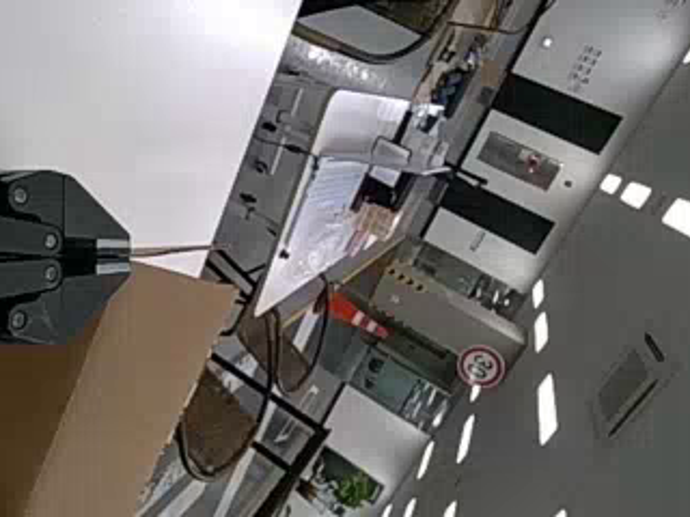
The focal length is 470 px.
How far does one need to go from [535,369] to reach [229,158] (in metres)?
6.624

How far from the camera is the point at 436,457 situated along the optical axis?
27.517 feet

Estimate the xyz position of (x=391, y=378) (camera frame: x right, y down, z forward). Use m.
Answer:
(0.846, 2.225, 8.747)

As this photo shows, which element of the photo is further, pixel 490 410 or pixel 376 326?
pixel 490 410

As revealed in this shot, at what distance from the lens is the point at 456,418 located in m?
8.805

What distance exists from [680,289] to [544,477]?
198.4 centimetres

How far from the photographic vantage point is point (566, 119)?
351.93 inches

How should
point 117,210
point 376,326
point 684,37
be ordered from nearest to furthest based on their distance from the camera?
point 117,210 < point 376,326 < point 684,37

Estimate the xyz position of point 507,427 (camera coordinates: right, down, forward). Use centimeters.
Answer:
(205.2, 214.8, 602.8)

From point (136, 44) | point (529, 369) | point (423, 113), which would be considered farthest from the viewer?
point (529, 369)

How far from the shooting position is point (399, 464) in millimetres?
8260

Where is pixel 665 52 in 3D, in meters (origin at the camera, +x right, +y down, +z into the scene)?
(5.473, -3.541, 8.254)

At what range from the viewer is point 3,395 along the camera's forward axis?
0.256 m

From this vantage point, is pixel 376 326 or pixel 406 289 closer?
pixel 376 326

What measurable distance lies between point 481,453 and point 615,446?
314.3cm

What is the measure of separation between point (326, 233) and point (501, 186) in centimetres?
895.8

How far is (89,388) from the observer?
25.3cm

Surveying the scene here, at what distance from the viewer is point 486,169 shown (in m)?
9.585

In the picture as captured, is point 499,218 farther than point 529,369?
Yes

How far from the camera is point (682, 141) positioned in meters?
6.077

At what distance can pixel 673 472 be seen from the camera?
9.114 ft

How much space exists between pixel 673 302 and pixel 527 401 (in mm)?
2482

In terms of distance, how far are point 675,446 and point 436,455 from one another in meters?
6.081
